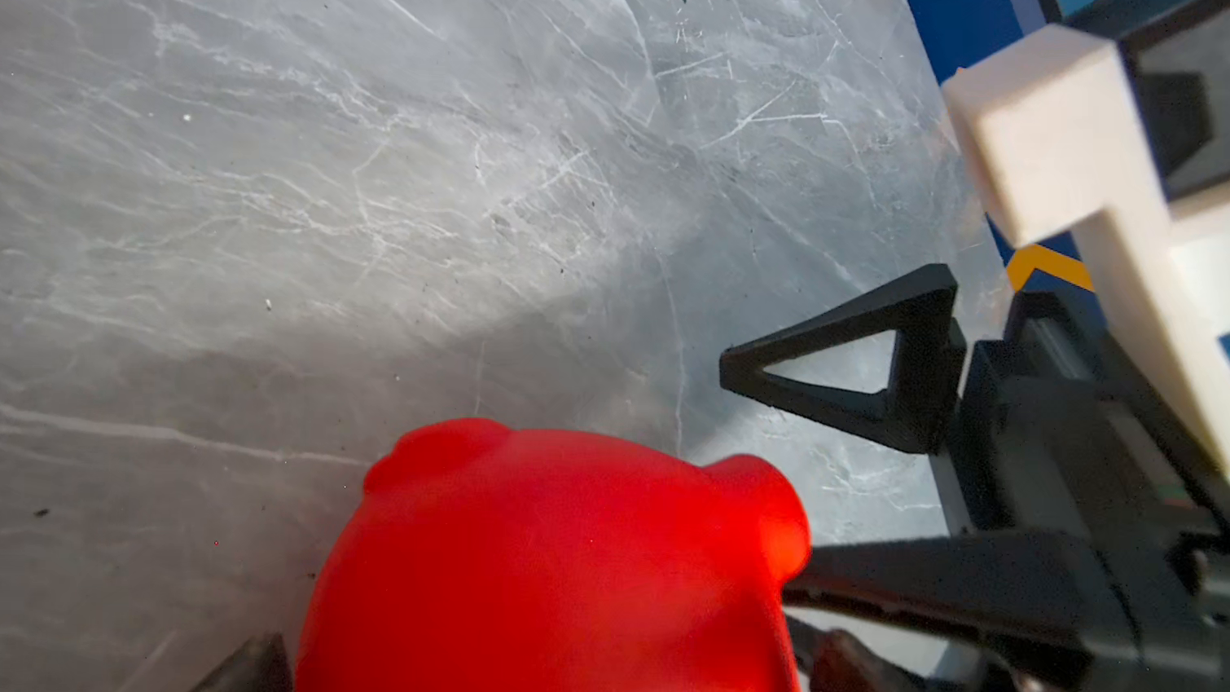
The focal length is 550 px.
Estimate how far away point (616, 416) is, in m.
0.215
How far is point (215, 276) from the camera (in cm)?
14.8
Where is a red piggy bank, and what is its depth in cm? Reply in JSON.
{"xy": [547, 689], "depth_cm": 8.1}
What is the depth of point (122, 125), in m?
0.143
